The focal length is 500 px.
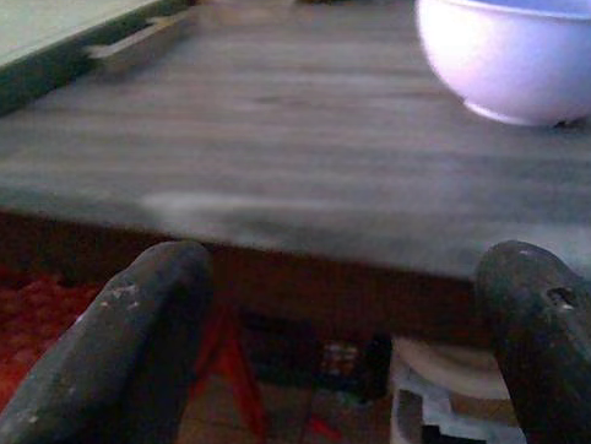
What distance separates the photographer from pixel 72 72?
318 mm

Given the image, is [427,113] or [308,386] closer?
[427,113]

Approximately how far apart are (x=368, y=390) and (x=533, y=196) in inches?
29.74

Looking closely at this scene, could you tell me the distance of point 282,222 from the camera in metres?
0.19

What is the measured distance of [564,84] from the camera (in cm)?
22.5

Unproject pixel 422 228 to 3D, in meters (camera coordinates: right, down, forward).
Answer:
(0.049, 0.003, 0.188)

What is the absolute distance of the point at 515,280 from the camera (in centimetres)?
8.6

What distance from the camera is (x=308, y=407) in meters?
0.90

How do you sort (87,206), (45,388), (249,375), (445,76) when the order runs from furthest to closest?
(249,375) → (445,76) → (87,206) → (45,388)

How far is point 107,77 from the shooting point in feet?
1.04

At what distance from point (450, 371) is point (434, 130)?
1.406 feet

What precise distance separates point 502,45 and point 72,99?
22.9 centimetres

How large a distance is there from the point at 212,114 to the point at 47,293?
342mm

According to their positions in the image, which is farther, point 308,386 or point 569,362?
point 308,386

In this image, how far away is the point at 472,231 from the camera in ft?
0.61

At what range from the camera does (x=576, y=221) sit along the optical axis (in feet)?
0.63

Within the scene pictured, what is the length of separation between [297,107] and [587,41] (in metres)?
0.14

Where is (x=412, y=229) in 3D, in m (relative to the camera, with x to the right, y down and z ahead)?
(0.045, 0.003, 0.187)

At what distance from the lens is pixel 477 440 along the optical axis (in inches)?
23.63

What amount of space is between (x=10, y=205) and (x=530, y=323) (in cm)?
21.0

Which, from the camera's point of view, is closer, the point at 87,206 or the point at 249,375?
the point at 87,206

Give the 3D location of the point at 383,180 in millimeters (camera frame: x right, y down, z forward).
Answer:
(39, -18, 216)

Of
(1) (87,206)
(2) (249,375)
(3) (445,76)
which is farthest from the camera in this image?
(2) (249,375)
